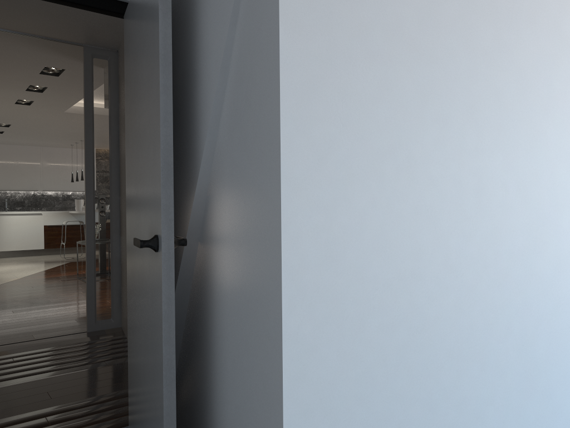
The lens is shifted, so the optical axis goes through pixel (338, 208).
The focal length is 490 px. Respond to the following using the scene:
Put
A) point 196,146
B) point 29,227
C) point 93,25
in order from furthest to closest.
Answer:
point 29,227
point 93,25
point 196,146

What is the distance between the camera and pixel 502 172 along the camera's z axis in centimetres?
159

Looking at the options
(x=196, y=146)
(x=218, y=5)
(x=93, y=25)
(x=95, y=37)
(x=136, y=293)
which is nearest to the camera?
(x=218, y=5)

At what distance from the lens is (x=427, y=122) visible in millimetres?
1425

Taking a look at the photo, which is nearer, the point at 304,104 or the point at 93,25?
the point at 304,104

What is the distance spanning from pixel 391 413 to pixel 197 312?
92 centimetres

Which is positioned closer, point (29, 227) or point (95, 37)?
point (95, 37)

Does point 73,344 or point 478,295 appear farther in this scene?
point 73,344

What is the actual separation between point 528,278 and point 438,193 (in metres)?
0.49

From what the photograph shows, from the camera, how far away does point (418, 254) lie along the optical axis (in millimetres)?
1408

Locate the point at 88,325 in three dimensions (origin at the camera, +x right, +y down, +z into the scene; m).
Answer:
(-2.19, 1.01, 4.28)

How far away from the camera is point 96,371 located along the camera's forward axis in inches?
128

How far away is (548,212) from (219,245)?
1.14 metres

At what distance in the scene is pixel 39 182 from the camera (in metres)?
11.3

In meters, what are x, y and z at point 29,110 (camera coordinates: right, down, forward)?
(-4.48, -1.43, 7.08)

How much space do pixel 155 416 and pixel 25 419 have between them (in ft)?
4.19

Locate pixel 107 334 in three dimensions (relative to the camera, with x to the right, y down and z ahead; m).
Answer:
(-1.98, 1.07, 4.19)

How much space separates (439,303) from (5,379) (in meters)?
3.04

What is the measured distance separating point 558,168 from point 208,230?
127cm

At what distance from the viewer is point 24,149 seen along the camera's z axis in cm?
1114

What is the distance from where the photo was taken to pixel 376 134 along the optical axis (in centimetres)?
133

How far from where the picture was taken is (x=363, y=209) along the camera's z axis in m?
1.31

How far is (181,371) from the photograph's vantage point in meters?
2.21
